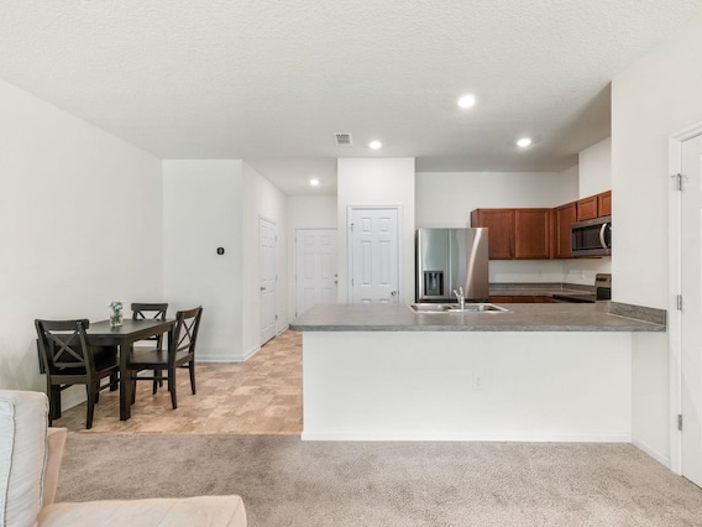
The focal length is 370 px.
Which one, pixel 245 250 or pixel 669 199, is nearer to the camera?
pixel 669 199

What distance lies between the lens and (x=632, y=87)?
8.25 ft

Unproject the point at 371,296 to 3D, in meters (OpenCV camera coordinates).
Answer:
(0.27, 0.42, 4.75)

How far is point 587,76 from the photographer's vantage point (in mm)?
2670

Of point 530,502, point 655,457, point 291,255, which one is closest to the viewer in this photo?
point 530,502

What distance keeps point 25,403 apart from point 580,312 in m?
3.21

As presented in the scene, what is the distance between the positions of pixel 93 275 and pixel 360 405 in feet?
9.81

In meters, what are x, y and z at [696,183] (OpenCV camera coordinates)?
(1.93, -0.44, 2.02)

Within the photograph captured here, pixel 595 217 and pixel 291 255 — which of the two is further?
pixel 291 255

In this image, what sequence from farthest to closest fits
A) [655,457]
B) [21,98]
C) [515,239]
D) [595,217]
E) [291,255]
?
[291,255], [515,239], [595,217], [21,98], [655,457]

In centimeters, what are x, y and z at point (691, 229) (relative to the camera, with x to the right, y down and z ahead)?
(194, -19, 205)

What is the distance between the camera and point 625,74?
2565 millimetres

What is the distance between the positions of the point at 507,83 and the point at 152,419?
3955 mm

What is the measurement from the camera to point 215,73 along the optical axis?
269 centimetres

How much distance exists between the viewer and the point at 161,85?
9.46ft

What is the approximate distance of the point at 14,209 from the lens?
117 inches

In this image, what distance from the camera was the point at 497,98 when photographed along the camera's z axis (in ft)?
9.99

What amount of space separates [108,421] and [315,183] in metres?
4.36

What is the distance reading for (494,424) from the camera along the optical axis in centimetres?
267

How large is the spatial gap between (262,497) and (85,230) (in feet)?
10.2

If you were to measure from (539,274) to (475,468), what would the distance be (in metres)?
3.89

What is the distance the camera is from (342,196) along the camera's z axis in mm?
4764

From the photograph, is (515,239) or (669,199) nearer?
(669,199)
